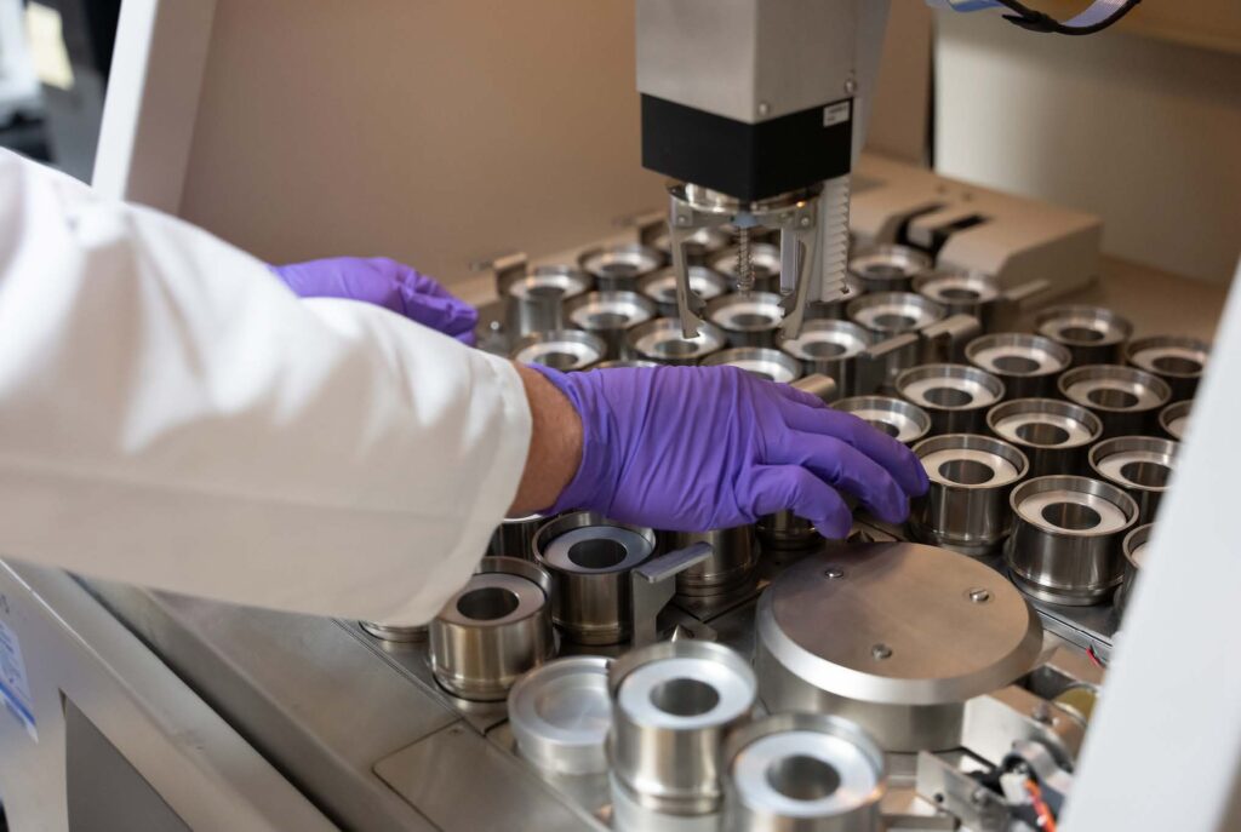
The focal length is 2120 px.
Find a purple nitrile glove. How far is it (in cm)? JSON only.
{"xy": [725, 452], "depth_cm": 101.4}
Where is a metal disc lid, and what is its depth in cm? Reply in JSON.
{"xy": [899, 625], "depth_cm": 95.3}
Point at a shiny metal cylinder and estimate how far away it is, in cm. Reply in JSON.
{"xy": [676, 722], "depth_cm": 87.7}
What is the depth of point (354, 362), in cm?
90.7
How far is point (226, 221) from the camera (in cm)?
126.8
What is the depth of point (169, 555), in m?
0.904
